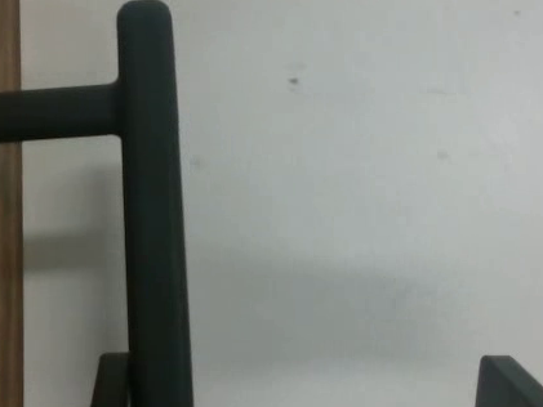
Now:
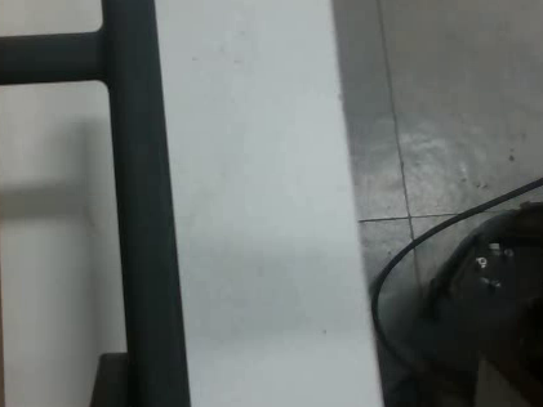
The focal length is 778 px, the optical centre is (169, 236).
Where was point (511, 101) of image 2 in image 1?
out of view
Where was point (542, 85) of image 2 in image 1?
out of view
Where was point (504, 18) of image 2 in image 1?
out of view
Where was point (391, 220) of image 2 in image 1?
out of view
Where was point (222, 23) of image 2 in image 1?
out of view
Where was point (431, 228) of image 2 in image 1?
out of view
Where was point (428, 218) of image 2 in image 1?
out of view
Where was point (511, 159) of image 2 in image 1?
out of view
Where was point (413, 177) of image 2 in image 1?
out of view
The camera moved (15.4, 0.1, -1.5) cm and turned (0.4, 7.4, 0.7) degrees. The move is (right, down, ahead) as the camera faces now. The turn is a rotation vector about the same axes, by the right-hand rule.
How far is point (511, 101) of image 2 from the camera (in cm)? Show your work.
Same point in image 1: out of view, so can't triangulate
Estimated depth ≈ 106.4 cm
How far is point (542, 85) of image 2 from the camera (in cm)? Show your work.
Same point in image 1: out of view, so can't triangulate
Estimated depth ≈ 107.0 cm
